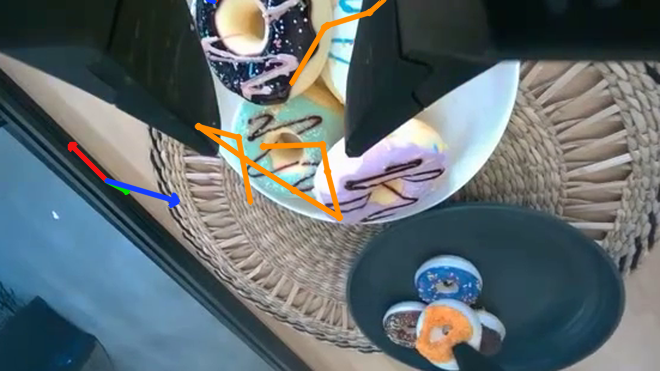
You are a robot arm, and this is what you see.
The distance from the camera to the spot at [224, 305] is 399 mm.
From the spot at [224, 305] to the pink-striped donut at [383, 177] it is 264 mm.
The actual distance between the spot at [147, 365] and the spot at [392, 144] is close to 2765 mm.
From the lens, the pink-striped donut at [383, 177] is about 215 mm away.
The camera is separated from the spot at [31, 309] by 2226 mm.
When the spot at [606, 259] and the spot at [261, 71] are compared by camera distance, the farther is the spot at [606, 259].
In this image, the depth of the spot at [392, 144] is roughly 205 mm.
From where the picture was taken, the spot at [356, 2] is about 193 mm away.
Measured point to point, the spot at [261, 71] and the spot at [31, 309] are 2798 mm apart.
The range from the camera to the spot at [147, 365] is 2404 mm.
